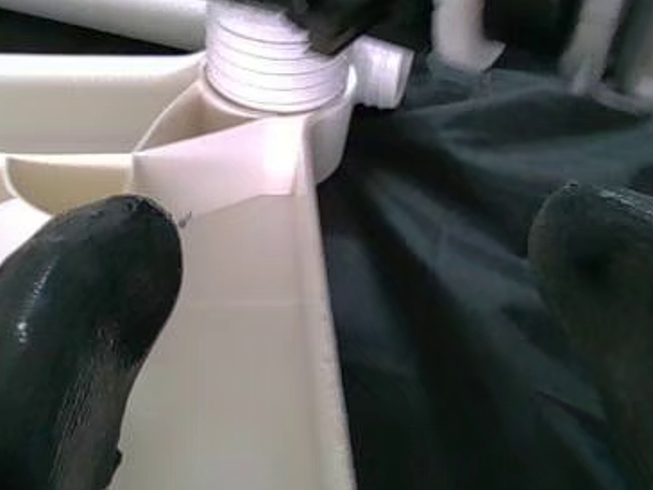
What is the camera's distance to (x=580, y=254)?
0.09 m

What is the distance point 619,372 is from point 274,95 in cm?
18.1

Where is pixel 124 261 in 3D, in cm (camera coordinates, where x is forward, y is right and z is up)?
(8.1, -2.3, -0.2)

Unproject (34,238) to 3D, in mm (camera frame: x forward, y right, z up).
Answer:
(78, -32, 1)

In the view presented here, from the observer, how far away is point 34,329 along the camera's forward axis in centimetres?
6.5

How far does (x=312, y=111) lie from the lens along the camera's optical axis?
0.25m

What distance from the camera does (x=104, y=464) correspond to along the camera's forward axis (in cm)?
7.3

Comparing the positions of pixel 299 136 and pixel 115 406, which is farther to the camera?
pixel 299 136

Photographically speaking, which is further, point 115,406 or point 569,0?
point 569,0

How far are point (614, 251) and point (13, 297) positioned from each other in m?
0.06

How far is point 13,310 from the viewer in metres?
0.07

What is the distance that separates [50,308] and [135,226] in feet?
0.07

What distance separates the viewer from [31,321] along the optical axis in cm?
6.6

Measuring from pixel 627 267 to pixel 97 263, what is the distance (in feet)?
0.18

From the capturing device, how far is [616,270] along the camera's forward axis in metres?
0.08

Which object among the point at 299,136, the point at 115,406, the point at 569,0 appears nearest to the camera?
the point at 115,406

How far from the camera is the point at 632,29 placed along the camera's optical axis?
0.17 meters
